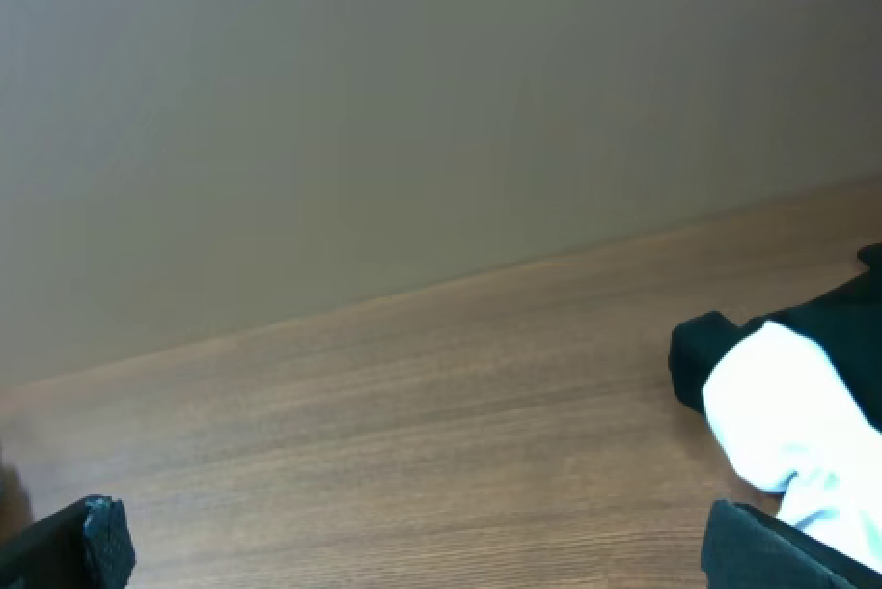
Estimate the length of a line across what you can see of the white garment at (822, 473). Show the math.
Actual size ≈ 5.2 cm
Edges: (782, 504), (877, 433)
Size in the image = √((877 − 782)² + (504 − 433)²) = 119 px
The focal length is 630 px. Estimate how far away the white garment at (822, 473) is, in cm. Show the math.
Depth = focal length × actual size / size in the image = 630 × 5.2 / 119 = 27.5 cm
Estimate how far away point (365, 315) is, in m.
0.63
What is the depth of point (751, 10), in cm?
49.1
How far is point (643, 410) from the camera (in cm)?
38.3
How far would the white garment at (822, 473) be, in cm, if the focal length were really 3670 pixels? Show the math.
Depth = focal length × actual size / size in the image = 3670 × 5.2 / 119 = 160.4 cm
